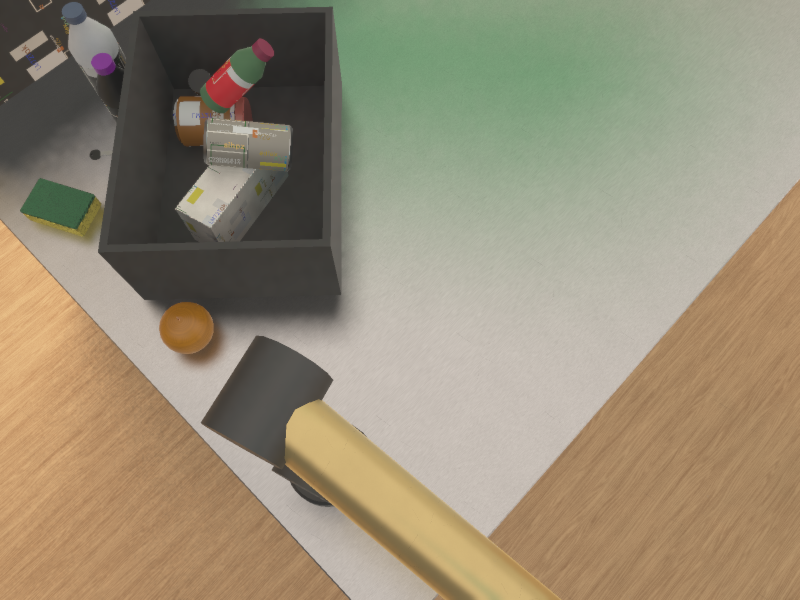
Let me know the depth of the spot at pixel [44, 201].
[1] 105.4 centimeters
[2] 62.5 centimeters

1

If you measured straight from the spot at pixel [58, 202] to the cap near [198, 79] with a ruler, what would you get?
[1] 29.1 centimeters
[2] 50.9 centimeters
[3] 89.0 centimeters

1

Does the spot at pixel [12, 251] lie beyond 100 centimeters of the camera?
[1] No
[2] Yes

2

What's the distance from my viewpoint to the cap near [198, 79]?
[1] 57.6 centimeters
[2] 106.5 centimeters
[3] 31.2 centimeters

2

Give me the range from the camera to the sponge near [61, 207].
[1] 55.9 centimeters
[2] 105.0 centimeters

2

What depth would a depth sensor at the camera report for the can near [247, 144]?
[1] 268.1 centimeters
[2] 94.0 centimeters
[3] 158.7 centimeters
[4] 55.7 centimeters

2

